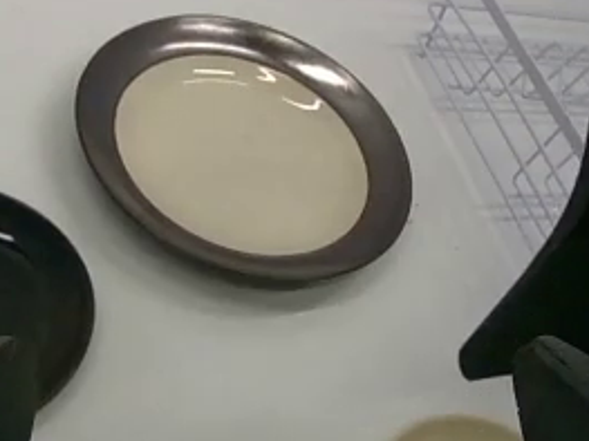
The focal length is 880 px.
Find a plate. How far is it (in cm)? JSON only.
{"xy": [236, 139], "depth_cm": 57.4}
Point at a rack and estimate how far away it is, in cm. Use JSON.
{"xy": [554, 43], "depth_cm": 81.4}
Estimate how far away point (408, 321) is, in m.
0.553
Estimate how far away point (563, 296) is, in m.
0.350
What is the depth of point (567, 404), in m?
0.117
